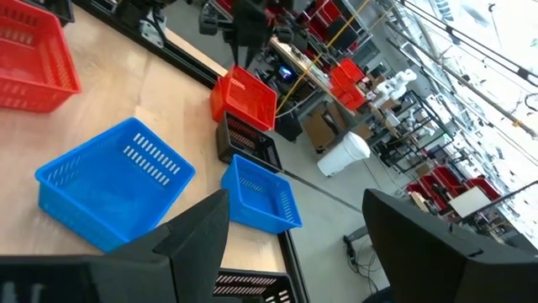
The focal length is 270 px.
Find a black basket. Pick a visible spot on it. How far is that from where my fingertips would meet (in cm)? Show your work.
Where the fingertips would meet: pixel (298, 199), depth ~ 10.9 cm
Black basket: pixel (241, 140), depth ~ 63.5 cm
Ahead = object depth - fingertip depth = 63.5 - 10.9 = 52.6 cm
Right of the fingertips ~ -8.0 cm
Down from the fingertips ~ -4.8 cm
Distance = sqrt(ahead**2 + right**2 + down**2) = sqrt(52.6**2 + (-8.0)**2 + (-4.8)**2) = 53.4 cm
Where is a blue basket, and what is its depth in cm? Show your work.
Pixel: (113, 185)
Edges: (70, 228), (152, 132)
Size in pixels = sqrt((152 - 70)**2 + (228 - 132)**2) = 126 px
True size ~ 14.8 cm
Depth = focal length * true size / size in pixels = 270 * 14.8 / 126 = 31.7 cm
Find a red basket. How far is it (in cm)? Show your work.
Pixel: (241, 97)
Edges: (212, 91), (275, 104)
Size in pixels = sqrt((275 - 212)**2 + (104 - 91)**2) = 64 px
True size ~ 17.2 cm
Depth = focal length * true size / size in pixels = 270 * 17.2 / 64 = 72.6 cm
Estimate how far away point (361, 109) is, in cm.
343.4
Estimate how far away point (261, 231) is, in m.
0.502
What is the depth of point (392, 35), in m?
4.805
